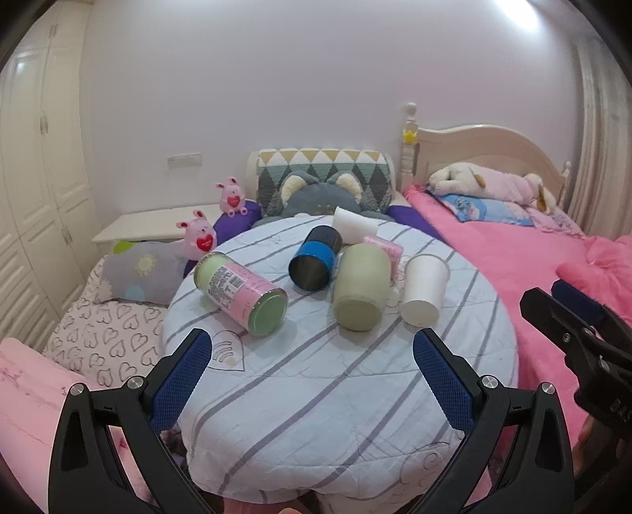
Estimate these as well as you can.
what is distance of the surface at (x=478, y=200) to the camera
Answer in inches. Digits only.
40.2
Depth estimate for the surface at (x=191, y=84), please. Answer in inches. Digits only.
37.9
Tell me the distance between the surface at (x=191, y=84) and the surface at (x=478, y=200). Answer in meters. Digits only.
1.668
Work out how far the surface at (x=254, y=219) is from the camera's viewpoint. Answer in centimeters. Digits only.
101.1
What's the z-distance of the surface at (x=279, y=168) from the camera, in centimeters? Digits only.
110.4
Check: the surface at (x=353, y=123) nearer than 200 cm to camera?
yep
